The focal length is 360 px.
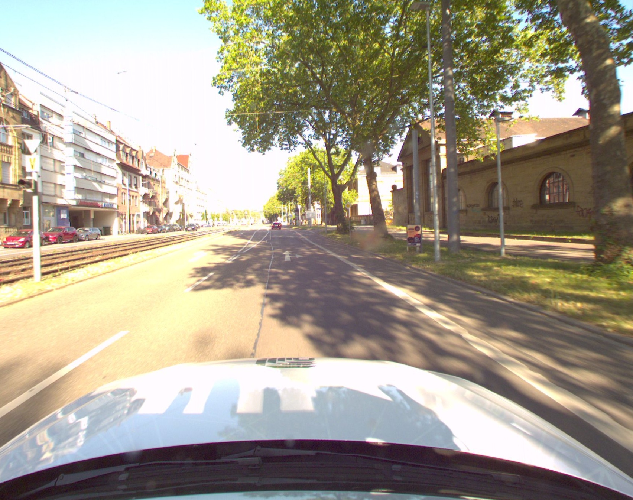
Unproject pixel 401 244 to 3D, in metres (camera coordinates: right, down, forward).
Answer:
(4.40, -0.35, 19.75)

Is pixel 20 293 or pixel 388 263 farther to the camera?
pixel 388 263

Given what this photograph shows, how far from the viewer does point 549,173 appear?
22158 millimetres

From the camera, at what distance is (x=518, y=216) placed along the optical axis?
81.7 ft

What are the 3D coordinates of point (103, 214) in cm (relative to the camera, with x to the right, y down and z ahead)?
(-3440, -562, 5441)

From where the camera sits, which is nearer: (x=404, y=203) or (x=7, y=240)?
(x=7, y=240)

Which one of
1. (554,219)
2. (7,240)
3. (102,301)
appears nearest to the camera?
(102,301)

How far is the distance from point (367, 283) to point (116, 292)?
592cm

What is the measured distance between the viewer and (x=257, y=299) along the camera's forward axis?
7.23m

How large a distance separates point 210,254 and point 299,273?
769 centimetres

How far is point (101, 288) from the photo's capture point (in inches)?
321

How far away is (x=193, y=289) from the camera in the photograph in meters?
8.23

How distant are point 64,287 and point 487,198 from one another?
27.7 metres

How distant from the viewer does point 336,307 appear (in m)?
6.66

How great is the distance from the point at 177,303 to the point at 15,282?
6.36 meters

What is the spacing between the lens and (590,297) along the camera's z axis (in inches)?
262

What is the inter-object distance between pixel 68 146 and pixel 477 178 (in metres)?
45.5

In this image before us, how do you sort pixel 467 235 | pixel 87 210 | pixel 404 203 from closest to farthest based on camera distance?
pixel 467 235
pixel 404 203
pixel 87 210

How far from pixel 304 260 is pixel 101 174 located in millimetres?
49085

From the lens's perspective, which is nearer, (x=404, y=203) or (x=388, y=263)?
(x=388, y=263)

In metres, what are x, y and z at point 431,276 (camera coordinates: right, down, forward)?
(3.19, 0.72, 10.71)

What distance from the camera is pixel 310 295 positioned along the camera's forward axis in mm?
7744

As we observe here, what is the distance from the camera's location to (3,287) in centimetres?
868
